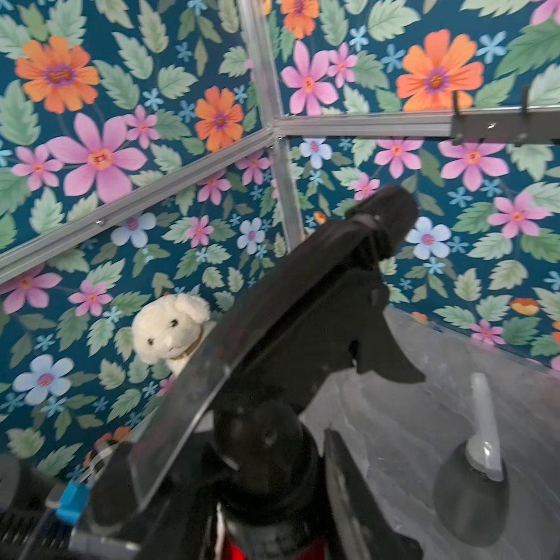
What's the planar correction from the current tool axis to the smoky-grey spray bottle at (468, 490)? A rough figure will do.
Right: 9 in, down: 11 in
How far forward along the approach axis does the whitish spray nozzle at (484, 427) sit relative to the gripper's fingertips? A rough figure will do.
Approximately 6 in
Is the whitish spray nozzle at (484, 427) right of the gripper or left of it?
Right
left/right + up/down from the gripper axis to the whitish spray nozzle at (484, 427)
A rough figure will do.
Right: 9 in, down: 7 in
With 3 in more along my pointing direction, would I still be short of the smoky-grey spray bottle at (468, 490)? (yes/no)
Yes
